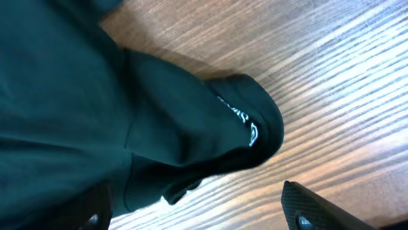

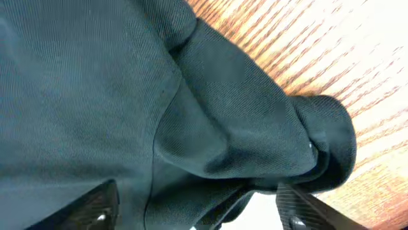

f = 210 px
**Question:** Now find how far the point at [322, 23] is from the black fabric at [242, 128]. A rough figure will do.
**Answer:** about 7 cm

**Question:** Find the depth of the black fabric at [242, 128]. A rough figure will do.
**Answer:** about 13 cm

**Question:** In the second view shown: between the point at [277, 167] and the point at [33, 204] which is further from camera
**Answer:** the point at [33, 204]

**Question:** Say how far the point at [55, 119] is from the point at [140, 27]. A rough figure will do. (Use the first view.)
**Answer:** about 10 cm

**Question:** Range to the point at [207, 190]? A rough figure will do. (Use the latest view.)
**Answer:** about 15 cm

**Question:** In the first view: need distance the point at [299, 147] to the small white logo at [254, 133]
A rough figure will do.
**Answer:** about 5 cm

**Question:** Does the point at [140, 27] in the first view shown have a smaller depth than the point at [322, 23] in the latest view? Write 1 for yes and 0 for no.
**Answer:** 0

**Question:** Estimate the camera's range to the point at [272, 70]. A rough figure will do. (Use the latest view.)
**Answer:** about 12 cm

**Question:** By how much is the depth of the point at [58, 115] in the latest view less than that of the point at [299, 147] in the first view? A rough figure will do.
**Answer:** 5 cm

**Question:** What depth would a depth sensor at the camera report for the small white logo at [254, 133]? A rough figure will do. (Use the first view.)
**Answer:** about 17 cm

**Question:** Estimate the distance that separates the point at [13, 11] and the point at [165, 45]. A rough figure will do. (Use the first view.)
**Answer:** about 10 cm

